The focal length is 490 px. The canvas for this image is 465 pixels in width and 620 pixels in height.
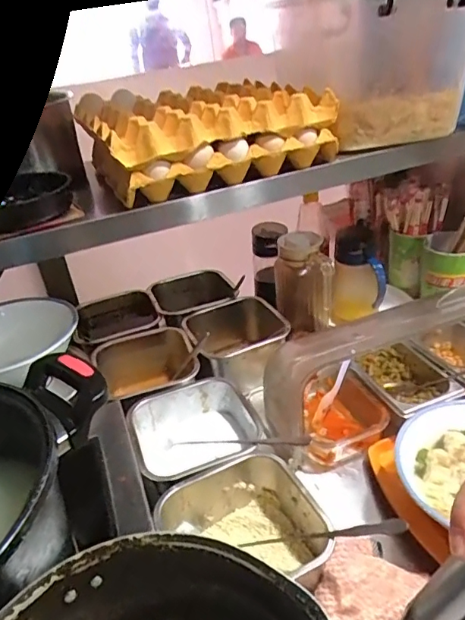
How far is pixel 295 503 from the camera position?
0.532 m

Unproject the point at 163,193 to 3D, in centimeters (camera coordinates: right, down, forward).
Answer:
(-8.2, -13.9, 58.8)

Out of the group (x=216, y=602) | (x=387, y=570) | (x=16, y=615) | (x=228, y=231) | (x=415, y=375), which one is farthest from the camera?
(x=228, y=231)

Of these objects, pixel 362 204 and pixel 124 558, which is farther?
pixel 362 204

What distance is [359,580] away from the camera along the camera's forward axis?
50.3 centimetres

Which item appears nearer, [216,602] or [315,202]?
[216,602]

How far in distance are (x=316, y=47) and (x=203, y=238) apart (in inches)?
21.51

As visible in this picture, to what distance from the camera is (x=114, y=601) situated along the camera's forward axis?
365mm

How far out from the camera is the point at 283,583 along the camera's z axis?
30.7 cm

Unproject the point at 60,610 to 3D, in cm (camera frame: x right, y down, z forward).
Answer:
(-11.7, 20.5, 33.6)

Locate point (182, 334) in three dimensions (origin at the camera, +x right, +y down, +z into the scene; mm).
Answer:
(-82, 40, 809)

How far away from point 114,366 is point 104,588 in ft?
1.622

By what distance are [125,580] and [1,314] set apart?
47.1cm

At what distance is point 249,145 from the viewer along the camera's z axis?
0.605 meters

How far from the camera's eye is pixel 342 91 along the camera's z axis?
80.6 cm

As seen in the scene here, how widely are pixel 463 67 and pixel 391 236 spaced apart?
34.0 centimetres

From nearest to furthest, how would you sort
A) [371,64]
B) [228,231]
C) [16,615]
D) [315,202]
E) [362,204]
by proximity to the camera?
[16,615], [371,64], [315,202], [362,204], [228,231]

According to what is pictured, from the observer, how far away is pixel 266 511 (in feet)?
1.894

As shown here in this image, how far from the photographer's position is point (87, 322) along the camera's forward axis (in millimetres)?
913

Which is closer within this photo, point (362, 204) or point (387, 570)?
point (387, 570)

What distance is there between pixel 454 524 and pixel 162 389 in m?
0.497

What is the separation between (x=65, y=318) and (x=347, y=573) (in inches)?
19.43

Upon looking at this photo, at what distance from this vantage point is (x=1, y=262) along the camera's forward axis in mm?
863
